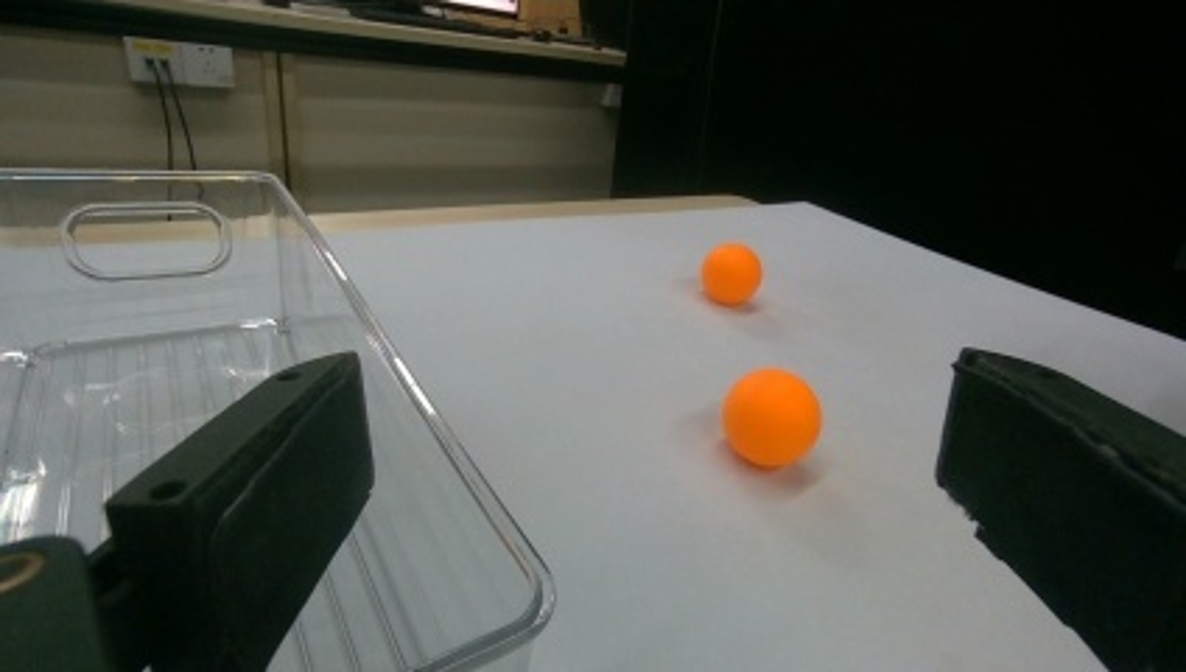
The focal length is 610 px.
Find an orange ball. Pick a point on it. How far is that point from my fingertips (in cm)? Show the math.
Where the fingertips would meet: at (645, 376), depth ≈ 11.4 cm
Orange ball: at (773, 413), depth ≈ 23.6 cm
Forward = object depth − fingertip depth = 23.6 − 11.4 = 12.2 cm
Right of the fingertips ≈ 6.0 cm
Down from the fingertips ≈ 2.2 cm
Distance = √(forward² + right² + down²) = √(12.2² + 6.0² + 2.2²) = 13.8 cm
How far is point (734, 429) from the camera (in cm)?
24.4
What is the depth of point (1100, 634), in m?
0.06
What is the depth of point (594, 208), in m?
0.61
